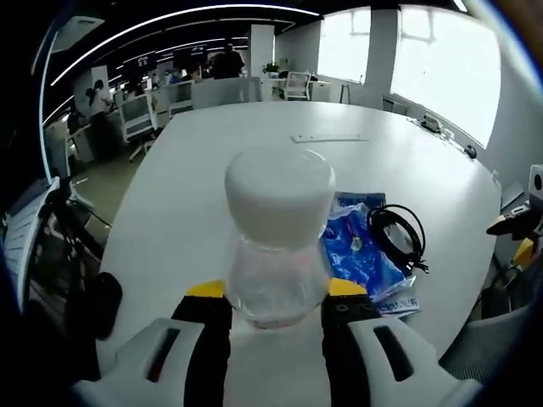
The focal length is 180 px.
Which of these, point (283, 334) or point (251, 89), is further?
point (251, 89)

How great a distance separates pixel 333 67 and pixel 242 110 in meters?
3.814

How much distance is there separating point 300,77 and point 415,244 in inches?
134.27

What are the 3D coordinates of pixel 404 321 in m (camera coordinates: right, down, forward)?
(0.155, 0.145, 0.138)

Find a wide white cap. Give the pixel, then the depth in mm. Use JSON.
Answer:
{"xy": [278, 197], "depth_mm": 55}

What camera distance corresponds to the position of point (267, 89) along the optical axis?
108.47 inches

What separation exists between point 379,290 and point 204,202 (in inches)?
11.04

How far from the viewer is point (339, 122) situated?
65.9 centimetres

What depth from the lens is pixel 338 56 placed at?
2786mm

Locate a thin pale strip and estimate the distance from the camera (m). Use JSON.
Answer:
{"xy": [331, 137], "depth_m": 0.514}

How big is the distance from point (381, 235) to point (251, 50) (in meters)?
6.000

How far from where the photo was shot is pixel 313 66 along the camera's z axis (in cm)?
367.9

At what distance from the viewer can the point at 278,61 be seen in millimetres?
4542

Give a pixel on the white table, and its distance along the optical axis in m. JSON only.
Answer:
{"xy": [196, 170], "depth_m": 0.356}

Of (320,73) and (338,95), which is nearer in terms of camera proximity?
(338,95)

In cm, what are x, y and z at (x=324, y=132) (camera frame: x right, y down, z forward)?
(15.6, -22.8, 54.4)

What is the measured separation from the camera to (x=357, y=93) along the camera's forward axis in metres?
2.695

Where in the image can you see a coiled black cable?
(399, 237)

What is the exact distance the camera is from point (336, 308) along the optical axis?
74 millimetres

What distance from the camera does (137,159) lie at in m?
1.947

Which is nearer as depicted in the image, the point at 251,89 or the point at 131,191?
the point at 131,191

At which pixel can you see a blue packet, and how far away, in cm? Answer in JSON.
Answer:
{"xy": [356, 254], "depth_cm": 20.1}

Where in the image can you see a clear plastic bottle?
(276,280)
